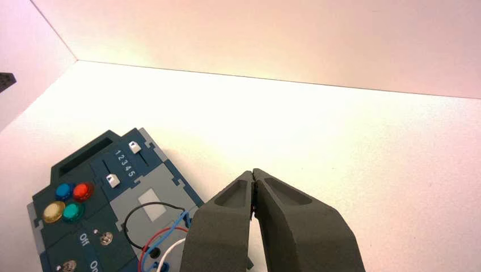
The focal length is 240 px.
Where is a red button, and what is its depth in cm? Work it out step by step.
Position in the image: (84, 189)
Edges: (73, 192), (92, 192)
Size in the image = 92 - 73 = 19 px
Actual size: about 2.9 cm
Depth = focal length * actual size / size in the image = 240 * 2.9 / 19 = 36.6 cm
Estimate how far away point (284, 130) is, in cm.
49.6
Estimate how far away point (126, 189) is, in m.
0.372
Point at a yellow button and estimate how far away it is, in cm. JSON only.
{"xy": [54, 209], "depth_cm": 36.1}
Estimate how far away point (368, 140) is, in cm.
45.2
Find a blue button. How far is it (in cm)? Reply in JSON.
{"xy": [64, 190], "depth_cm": 38.0}
